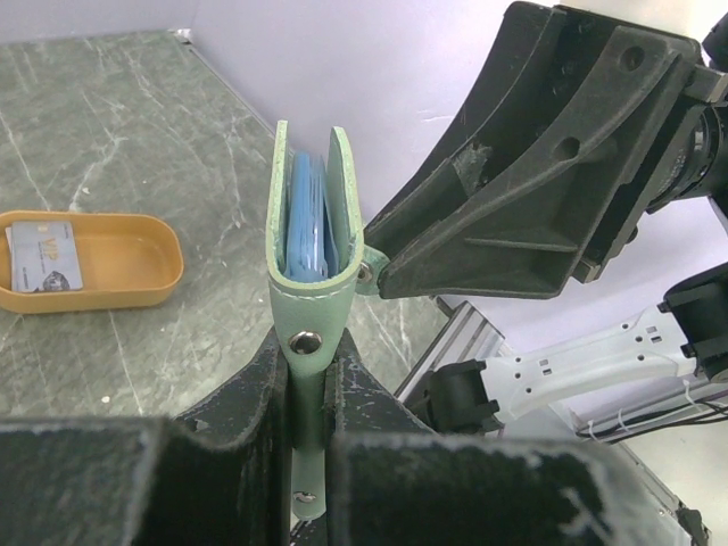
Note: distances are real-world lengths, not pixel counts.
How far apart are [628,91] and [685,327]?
40.3cm

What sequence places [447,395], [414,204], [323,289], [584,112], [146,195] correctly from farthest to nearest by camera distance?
[146,195]
[447,395]
[414,204]
[584,112]
[323,289]

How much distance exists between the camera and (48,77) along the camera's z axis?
0.645m

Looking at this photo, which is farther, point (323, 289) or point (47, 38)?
point (47, 38)

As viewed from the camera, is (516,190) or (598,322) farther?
(598,322)

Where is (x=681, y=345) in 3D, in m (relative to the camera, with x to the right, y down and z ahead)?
(0.297, 0.068, 0.472)

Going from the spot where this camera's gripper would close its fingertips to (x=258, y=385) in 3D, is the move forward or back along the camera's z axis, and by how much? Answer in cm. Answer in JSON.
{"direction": "back", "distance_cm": 5.5}

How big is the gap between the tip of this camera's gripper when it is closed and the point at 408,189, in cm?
7.6

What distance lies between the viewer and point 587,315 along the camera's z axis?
76.6cm

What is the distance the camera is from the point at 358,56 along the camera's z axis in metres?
0.761

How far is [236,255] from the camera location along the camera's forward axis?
25.65 inches

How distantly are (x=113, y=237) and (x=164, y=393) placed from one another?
0.196 m

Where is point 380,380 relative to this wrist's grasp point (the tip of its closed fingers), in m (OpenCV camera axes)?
(0.036, 0.128, 0.521)

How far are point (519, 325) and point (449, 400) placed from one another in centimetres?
33.6

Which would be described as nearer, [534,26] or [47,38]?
[534,26]

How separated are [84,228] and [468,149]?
49.0 centimetres

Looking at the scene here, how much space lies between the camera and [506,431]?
2.426 feet

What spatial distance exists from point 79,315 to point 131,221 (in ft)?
0.412

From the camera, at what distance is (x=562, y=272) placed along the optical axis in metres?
0.200

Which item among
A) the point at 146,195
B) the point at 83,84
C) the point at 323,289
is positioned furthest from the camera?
the point at 83,84

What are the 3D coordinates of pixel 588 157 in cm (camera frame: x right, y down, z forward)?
(7.9, -4.0, 17.6)

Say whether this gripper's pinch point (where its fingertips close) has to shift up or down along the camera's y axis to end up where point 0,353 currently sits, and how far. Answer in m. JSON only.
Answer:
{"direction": "down", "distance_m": 0.057}

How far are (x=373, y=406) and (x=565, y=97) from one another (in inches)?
6.20

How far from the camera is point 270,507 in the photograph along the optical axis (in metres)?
0.062

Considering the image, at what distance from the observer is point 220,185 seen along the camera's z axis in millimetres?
707

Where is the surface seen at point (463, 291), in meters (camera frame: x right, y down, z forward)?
(0.038, 0.007, 0.194)

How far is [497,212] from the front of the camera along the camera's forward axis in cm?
18.2
